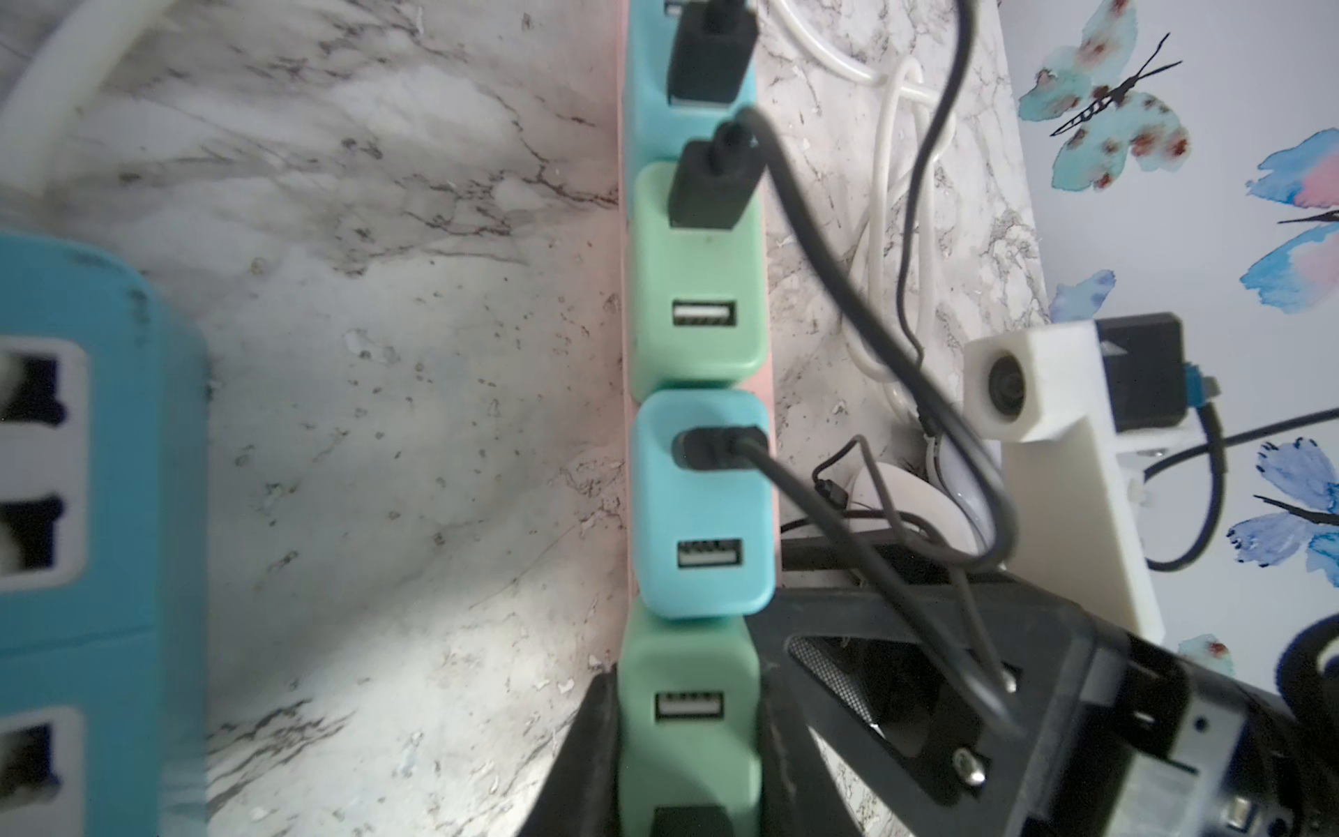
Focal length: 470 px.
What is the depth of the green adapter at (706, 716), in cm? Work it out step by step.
Real size ≈ 2.1 cm
Edges: (620, 718), (756, 716)
Apparent size = √((756 − 620)² + (718 − 716)²) = 136 px
Depth = focal length × real size / apparent size = 470 × 2.1 / 136 = 7.3 cm
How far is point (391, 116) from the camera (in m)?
0.124
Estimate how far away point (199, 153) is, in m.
0.102
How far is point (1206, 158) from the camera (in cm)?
39.1
